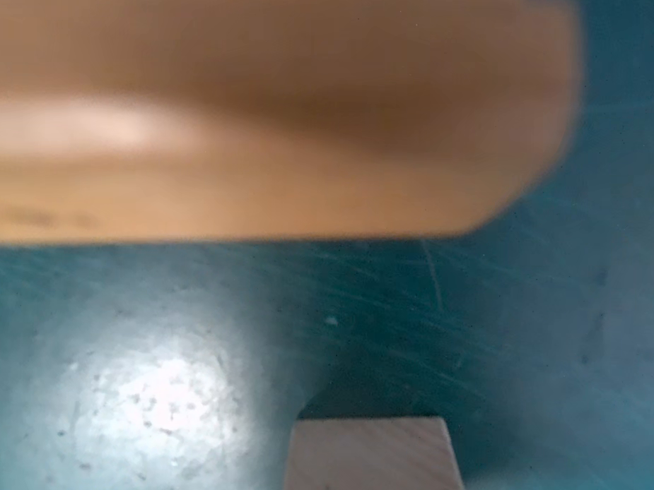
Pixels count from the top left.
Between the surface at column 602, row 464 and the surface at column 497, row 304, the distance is 4.4 cm.
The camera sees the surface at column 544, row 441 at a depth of 9.4 cm.
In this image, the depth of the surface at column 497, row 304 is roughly 8.7 cm.
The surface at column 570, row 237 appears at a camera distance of 8.4 cm.
